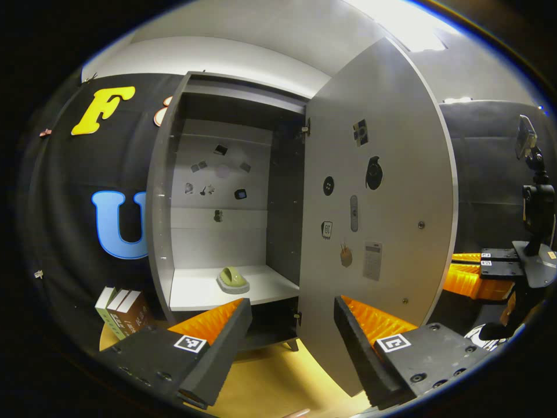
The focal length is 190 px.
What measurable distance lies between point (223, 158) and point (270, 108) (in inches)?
11.09

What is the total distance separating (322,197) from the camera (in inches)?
15.15

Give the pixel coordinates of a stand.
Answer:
(536, 202)

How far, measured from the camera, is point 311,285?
40.2 cm

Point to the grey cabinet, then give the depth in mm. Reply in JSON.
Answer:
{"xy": [165, 191], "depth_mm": 427}

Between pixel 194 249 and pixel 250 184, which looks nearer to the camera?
pixel 194 249

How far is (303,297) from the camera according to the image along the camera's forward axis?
431mm

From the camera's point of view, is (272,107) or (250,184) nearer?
(272,107)

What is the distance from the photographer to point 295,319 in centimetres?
47.5

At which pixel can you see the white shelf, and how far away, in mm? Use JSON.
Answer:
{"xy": [269, 284], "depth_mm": 505}

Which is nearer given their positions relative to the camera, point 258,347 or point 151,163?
point 151,163

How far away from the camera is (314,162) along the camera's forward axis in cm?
41.7

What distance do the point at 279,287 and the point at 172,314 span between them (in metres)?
0.31

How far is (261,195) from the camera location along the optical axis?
71.6 centimetres

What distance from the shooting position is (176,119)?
1.224ft

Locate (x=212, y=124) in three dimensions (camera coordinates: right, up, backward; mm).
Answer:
(-260, 370, -621)

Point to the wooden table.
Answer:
[269, 383]

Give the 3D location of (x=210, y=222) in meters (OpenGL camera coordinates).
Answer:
(-0.242, -0.054, -0.626)

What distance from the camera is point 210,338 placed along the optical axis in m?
0.08

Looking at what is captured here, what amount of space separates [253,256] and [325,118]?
592 millimetres

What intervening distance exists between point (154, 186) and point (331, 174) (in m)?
0.36
